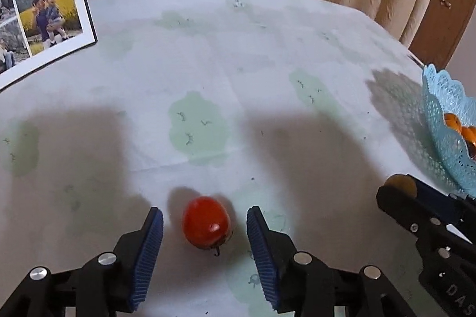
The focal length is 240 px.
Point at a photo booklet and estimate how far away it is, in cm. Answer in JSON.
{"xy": [23, 15], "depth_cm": 17.5}
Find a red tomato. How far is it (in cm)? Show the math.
Location: (206, 218)
Edges: (185, 209), (228, 238)
Size in pixels = sqrt((228 - 185)**2 + (238 - 209)**2) = 52 px
Physical size ~ 2.7 cm
Distance = focal length * physical size / size in pixels = 240 * 2.7 / 52 = 12.5 cm
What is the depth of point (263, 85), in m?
0.211
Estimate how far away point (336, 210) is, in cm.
14.2
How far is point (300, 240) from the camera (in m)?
0.130
